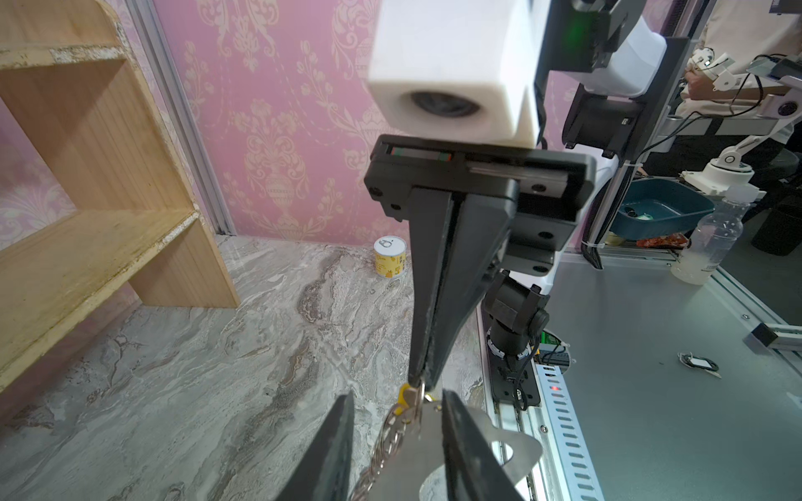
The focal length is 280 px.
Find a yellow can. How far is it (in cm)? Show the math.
Location: (391, 246)
Endpoints: (390, 235), (390, 277)
Apparent span = 277 - 235 = 42 px
True span: about 9.2 cm
Distance from the camera = focal length * true span / apparent span = 280 * 9.2 / 42 = 61.3 cm
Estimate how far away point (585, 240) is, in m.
0.702
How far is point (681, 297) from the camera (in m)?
0.601
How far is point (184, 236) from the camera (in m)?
0.488
